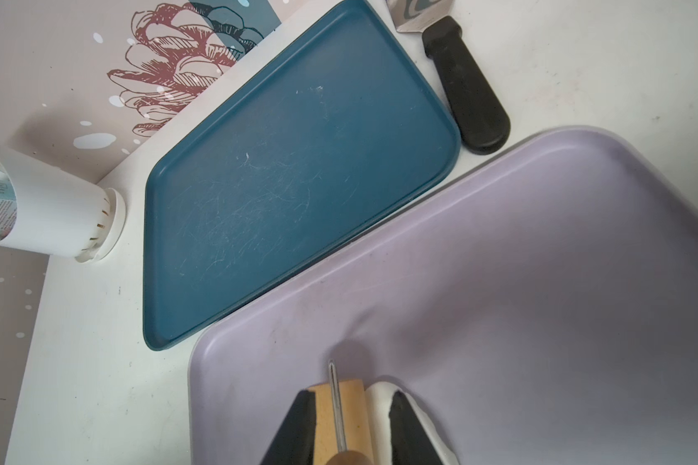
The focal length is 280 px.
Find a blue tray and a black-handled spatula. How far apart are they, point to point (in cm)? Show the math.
Blue tray: pixel (334, 137), depth ≈ 28.5 cm
Black-handled spatula: pixel (419, 16), depth ≈ 28.5 cm
Gap across the image ≈ 14.4 cm
Depth gap = 28.5 - 28.5 = 0.0 cm
Total distance = sqrt(gap across the image^2 + depth gap^2) = sqrt(14.4^2 + 0.0^2) = 14.4 cm
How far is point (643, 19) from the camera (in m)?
0.20
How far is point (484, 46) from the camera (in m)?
0.25
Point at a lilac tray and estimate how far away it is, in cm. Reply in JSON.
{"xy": [546, 299], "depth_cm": 17.1}
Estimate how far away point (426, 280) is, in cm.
20.6
